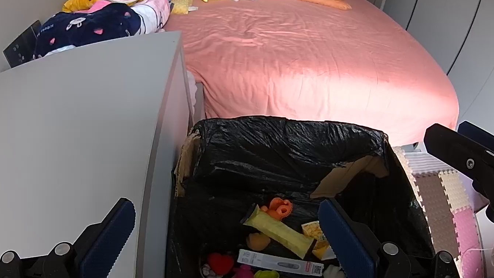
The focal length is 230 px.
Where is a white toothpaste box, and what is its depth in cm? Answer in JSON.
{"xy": [280, 263], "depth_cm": 36.3}
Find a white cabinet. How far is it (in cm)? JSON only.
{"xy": [62, 147], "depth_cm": 18.7}
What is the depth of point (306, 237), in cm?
38.2
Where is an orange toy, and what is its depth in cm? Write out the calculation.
Position in the image: (280, 208)
Edge pixels: (271, 199), (283, 218)
Apparent span = √((283 - 271)² + (218 - 199)²) = 22 px
True span ≈ 4.5 cm
Distance = focal length · true span / apparent span = 230 · 4.5 / 22 = 47.0 cm
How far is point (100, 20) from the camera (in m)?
0.408
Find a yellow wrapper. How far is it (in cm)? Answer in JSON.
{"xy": [278, 231], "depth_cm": 38.3}
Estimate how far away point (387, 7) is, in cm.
169.8
